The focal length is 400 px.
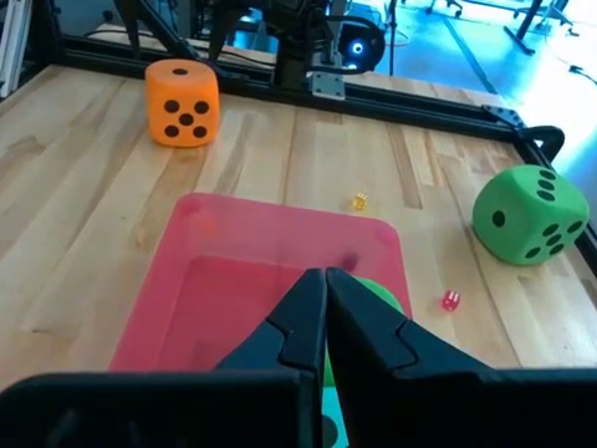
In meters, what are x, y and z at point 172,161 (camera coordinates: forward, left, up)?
(0.472, 0.148, 0.074)

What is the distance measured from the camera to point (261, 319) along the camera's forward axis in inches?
13.25

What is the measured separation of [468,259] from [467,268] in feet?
0.046

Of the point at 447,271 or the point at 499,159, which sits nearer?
the point at 447,271

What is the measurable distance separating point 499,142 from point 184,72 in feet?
1.579

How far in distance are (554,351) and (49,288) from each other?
437 millimetres

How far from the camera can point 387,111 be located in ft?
2.033

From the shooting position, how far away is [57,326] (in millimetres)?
303

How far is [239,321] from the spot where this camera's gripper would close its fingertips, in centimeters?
23.9

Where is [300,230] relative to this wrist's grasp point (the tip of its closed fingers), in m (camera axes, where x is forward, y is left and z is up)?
(0.252, 0.008, 0.012)

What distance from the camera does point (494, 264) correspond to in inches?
16.99

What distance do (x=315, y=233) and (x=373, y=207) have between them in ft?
0.435

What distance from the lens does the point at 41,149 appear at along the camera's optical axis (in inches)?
17.66

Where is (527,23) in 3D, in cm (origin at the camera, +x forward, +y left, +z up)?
(396.8, -226.5, 198.1)

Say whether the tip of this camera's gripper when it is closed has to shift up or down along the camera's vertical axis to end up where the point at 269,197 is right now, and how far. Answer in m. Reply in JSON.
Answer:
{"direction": "up", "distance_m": 0.048}

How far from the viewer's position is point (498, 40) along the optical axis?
4.011m

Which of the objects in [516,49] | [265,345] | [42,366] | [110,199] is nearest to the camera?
[265,345]

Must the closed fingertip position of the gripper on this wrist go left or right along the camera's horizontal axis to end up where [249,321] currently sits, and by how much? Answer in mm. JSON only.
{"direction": "left", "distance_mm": 50}

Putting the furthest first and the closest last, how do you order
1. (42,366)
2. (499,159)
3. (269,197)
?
1. (499,159)
2. (269,197)
3. (42,366)

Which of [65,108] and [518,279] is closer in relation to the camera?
[518,279]

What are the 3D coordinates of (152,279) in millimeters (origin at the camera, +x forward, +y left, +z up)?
(322, 117, -44)

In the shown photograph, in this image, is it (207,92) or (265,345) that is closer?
(265,345)

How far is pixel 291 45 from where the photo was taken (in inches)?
22.19

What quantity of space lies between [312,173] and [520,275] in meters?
0.256

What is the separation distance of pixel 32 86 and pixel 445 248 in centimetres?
57.5

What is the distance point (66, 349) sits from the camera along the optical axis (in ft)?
0.956

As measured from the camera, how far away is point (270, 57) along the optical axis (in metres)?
0.685
